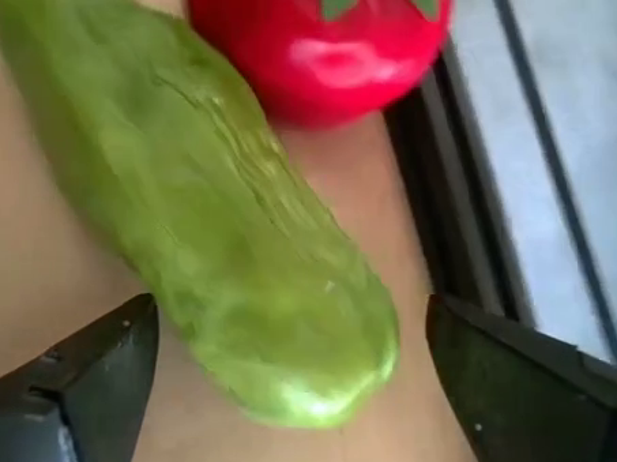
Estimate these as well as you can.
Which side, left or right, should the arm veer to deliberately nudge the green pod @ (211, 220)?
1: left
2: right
1
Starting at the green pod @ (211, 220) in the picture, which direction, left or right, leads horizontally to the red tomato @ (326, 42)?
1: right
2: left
1
